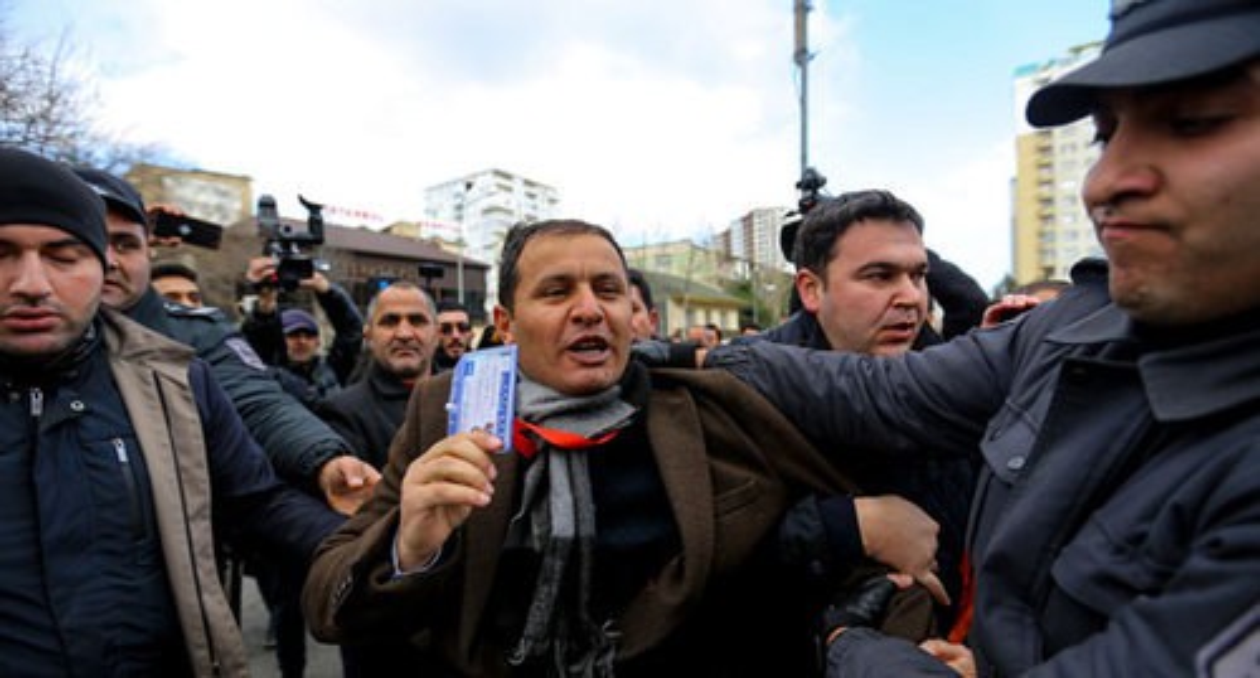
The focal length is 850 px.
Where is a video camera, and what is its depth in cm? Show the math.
Position in the image: (291, 240)
Edge pixels: (273, 197), (296, 288)
Span in pixels = √((296 - 273)² + (288 - 197)²) = 94 px
Physical span ≈ 28.6 cm
Distance = focal length · physical span / span in pixels = 850 · 28.6 / 94 = 258.6 cm
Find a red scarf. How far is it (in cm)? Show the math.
Position in the image: (553, 437)
Edge pixels: (512, 437), (613, 437)
Span in pixels = 613 - 512 = 101 px
Physical span ≈ 13.4 cm
Distance = focal length · physical span / span in pixels = 850 · 13.4 / 101 = 112.8 cm
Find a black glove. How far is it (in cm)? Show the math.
Position in the image: (858, 606)
Edge pixels: (822, 628), (895, 586)
Span in pixels = √((895 - 822)² + (628 - 586)²) = 84 px
Physical span ≈ 10.4 cm
Distance = focal length · physical span / span in pixels = 850 · 10.4 / 84 = 105.2 cm
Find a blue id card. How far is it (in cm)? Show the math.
Position in the image: (485, 394)
Edge pixels: (477, 427), (497, 346)
Span in pixels = √((497 - 477)² + (427 - 346)²) = 83 px
Physical span ≈ 9.6 cm
Distance = focal length · physical span / span in pixels = 850 · 9.6 / 83 = 98.3 cm
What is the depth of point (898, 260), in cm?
145.4
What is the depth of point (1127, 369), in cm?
75.1
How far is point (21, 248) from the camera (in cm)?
106.0
